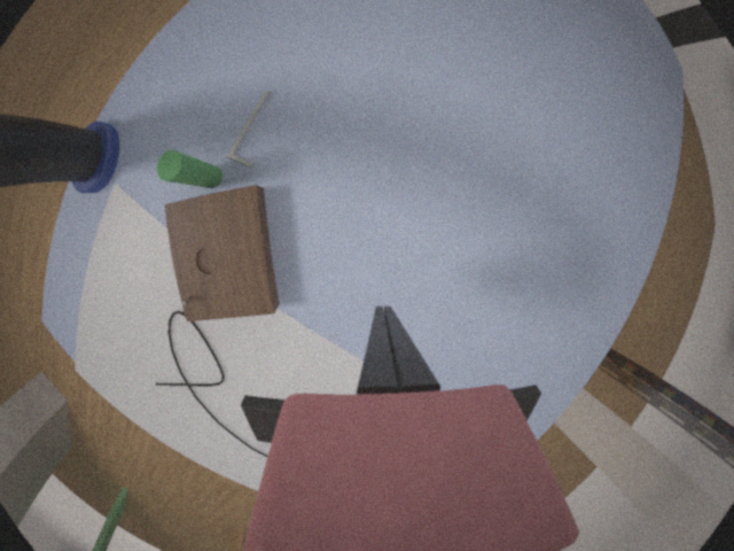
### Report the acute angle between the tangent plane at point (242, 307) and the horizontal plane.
0 degrees

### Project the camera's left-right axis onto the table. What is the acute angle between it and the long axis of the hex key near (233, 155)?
62 degrees

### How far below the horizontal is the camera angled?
74 degrees

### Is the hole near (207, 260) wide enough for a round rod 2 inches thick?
nope

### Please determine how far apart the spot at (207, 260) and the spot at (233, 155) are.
4 inches

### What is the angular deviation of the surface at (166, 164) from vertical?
90 degrees

